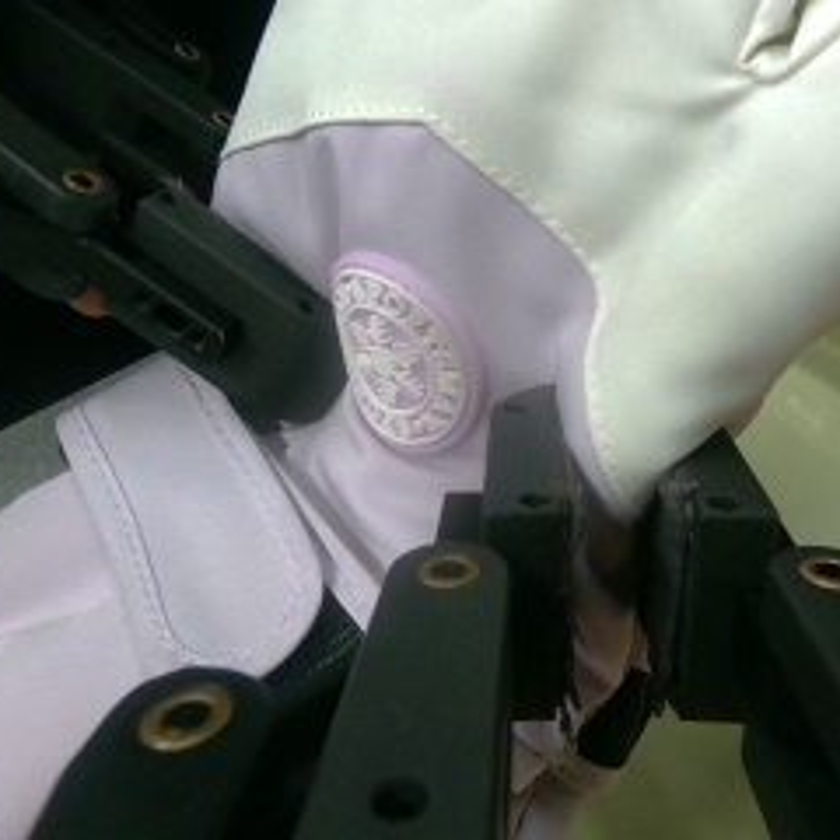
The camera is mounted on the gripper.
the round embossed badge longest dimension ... 2.8cm.
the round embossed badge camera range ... 9.9cm.
